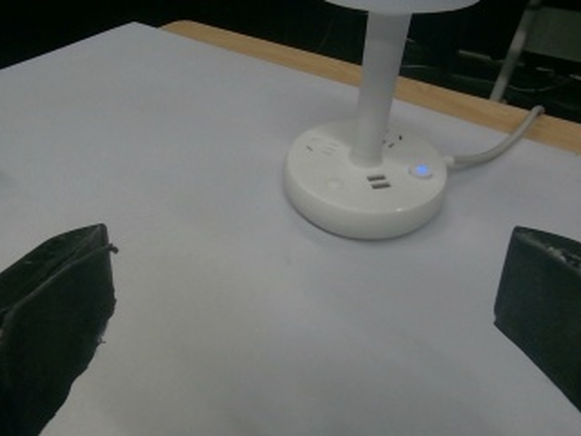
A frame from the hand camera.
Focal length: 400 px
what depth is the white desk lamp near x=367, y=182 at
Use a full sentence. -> The white desk lamp near x=367, y=182 sits 10.8 inches from the camera.
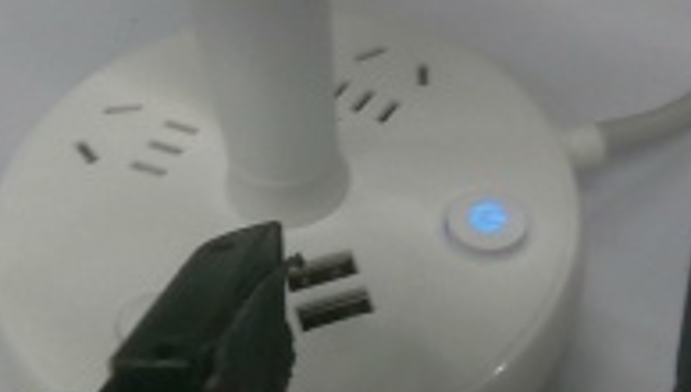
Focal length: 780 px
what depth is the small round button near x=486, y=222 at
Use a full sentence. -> The small round button near x=486, y=222 sits 5.7 inches from the camera.
